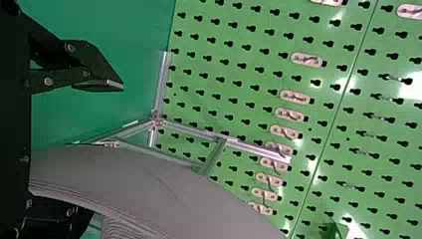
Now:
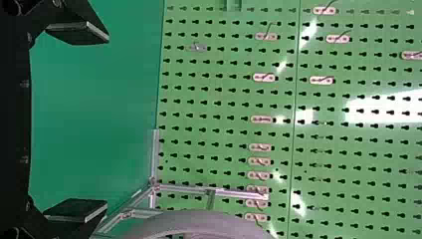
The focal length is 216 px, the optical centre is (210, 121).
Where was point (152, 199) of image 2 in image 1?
[153, 135]
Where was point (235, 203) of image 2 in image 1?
[248, 159]
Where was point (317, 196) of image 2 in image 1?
[354, 172]
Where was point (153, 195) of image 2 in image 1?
[154, 131]
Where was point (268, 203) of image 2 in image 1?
[288, 167]
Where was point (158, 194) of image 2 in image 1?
[160, 131]
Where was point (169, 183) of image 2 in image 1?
[175, 121]
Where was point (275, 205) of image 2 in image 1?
[296, 171]
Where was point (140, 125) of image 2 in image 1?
[144, 39]
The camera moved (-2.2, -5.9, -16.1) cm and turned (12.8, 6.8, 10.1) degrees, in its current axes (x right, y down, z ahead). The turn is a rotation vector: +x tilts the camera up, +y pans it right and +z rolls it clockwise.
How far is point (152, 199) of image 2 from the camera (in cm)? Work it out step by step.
In image 1: (153, 135)
Lens distortion: small
With the camera's turn undone = (153, 135) rotated by (-12.8, -6.8, -10.1) degrees = (129, 200)
Shift in x = 129 - 152 = -23 px
Pixels from centre = 129 - 210 = -81 px
Depth = (focal length * move right - pixels from centre * move ahead) / shift = (216 * (-2.2) - (-81) * (-16.1)) / (-23) = (-475.2 - 1304.1) / (-23) = -1779.3 / (-23) = 77.4 cm
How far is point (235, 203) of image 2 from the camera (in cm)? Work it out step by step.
In image 1: (248, 159)
Lens distortion: small
With the camera's turn undone = (248, 159) rotated by (-12.8, -6.8, -10.1) degrees = (234, 205)
Shift in y = 205 - 203 = 2 px, too small to triangulate
Depth by eye ~ 77.1 cm
